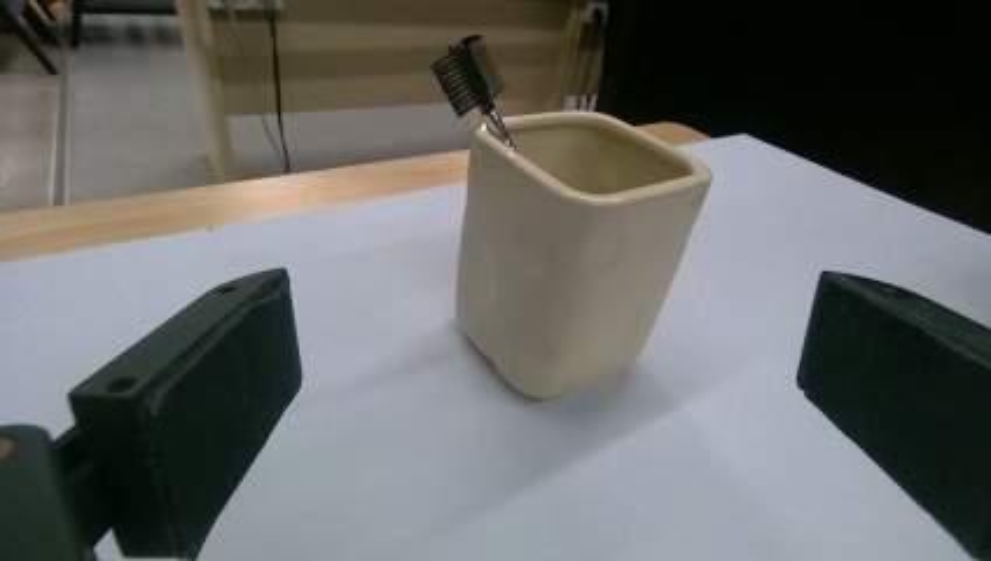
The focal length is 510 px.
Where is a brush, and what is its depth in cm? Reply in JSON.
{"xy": [466, 73], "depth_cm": 20.1}
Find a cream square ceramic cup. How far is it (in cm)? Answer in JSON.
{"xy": [583, 204], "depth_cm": 17.2}
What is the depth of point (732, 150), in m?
0.571
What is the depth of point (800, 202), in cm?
47.7
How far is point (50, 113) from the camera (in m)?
2.082
